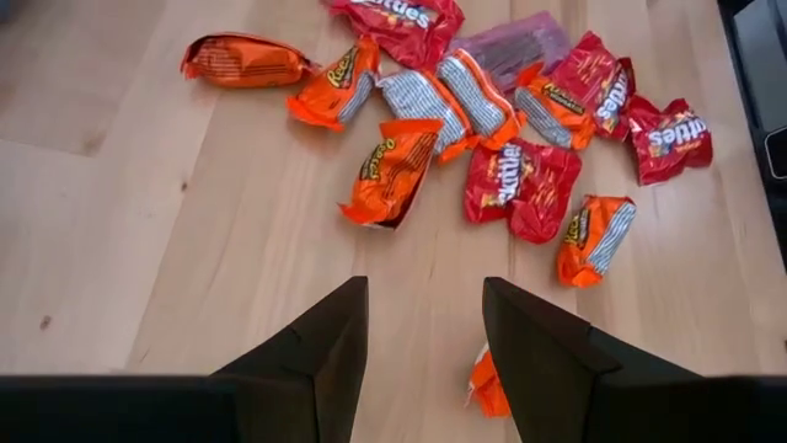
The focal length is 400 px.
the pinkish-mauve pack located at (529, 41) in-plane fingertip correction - 3.6in right; 3.3in up
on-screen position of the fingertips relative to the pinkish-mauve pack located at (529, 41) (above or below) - below
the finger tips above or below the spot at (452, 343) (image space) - above
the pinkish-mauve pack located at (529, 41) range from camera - 12.0in
